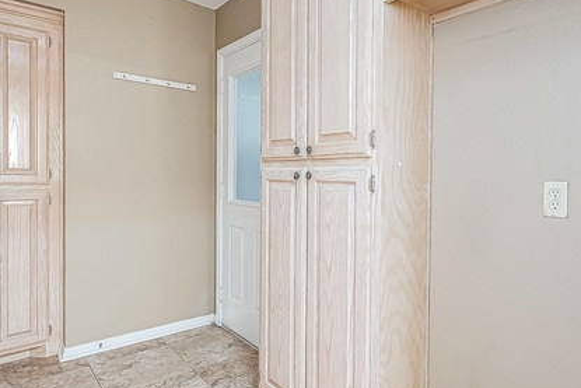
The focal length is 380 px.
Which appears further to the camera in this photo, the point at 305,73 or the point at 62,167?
the point at 62,167

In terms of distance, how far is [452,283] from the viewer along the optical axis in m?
1.47

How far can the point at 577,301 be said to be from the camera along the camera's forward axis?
1.11 metres

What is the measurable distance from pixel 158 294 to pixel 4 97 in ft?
5.29

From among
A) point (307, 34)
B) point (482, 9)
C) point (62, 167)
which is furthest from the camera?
point (62, 167)

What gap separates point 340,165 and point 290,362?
955mm

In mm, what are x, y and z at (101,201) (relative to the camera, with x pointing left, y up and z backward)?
(1256, -40, -2789)

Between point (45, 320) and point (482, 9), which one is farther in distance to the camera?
point (45, 320)

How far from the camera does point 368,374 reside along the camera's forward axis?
1.43 metres

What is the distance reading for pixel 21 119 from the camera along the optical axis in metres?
2.61

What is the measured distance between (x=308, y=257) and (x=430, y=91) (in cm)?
87

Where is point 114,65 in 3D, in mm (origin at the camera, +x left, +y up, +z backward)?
(1189, 892, -2777)

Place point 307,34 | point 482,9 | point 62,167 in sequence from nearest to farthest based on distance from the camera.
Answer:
1. point 482,9
2. point 307,34
3. point 62,167

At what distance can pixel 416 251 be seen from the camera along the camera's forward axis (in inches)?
59.6

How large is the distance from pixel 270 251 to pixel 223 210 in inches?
51.7

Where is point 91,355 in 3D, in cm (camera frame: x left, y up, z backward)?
(129, -106, -277)

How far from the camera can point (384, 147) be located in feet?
4.54

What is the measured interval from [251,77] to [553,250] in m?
2.27

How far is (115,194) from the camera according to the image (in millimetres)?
2833

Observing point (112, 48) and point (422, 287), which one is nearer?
point (422, 287)

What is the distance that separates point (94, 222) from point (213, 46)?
1.58 metres

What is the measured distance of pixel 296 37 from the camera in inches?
66.9

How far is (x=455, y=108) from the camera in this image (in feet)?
4.71
